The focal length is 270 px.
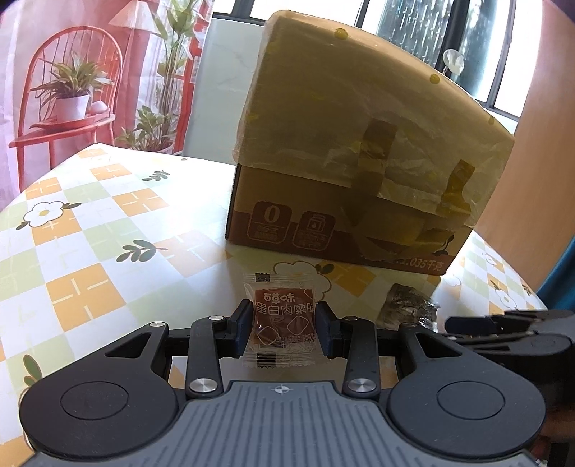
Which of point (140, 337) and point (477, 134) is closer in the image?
point (140, 337)

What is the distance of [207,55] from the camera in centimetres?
121.8

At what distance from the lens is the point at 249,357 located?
13.9cm

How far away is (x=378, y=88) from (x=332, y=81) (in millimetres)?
39

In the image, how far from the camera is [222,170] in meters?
0.421

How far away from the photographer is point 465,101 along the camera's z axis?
18.2 cm

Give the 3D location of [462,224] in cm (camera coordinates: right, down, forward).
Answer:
(21.5, -2.1, 26.9)

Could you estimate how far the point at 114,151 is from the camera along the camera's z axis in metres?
0.390

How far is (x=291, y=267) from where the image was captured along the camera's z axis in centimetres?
25.8

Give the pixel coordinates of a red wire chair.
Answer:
[68, 89]

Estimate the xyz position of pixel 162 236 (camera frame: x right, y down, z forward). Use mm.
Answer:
(-115, -5, 242)

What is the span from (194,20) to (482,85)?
1.710 metres

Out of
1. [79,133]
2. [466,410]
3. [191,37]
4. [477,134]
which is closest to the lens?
[466,410]

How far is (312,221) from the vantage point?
0.820 feet

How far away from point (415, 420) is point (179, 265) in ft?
0.692

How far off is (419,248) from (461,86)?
1.845 metres

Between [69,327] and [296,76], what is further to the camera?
[296,76]

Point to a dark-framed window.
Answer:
[424,32]

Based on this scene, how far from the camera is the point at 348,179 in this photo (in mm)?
224
